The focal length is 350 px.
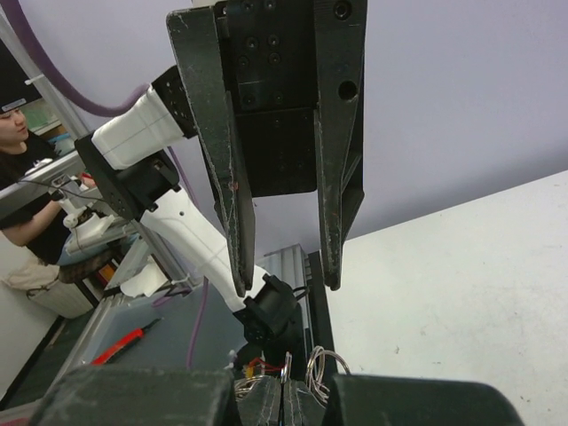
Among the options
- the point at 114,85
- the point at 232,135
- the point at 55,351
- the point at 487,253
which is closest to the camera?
the point at 232,135

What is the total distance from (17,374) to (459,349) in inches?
85.35

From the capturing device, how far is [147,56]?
0.624m

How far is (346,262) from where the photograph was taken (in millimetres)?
702

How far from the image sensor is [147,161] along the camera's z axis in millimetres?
454

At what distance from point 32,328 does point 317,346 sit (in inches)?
78.14

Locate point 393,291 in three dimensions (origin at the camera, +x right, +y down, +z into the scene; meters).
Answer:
(0.189, 0.135, 0.593)

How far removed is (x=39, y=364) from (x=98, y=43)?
1.909m

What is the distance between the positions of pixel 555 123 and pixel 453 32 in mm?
283

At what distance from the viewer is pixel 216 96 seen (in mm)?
140

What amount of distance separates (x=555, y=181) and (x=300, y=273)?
512 mm

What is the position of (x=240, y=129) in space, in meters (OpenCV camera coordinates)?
(-0.019, -0.039, 0.163)

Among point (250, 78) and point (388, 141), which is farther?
point (388, 141)

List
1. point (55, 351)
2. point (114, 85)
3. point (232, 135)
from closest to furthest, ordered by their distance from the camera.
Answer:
point (232, 135), point (114, 85), point (55, 351)

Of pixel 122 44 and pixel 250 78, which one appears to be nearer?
pixel 250 78

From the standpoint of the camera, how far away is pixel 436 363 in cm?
46.6

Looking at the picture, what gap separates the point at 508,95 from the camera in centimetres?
64.5

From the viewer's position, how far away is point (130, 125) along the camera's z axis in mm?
398

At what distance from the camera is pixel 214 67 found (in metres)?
0.138

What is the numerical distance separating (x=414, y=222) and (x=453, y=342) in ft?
0.938

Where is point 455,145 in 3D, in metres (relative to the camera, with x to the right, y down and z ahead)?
(0.350, -0.135, 0.700)

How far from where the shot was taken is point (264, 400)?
0.083 m

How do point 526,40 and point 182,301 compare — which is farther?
point 182,301
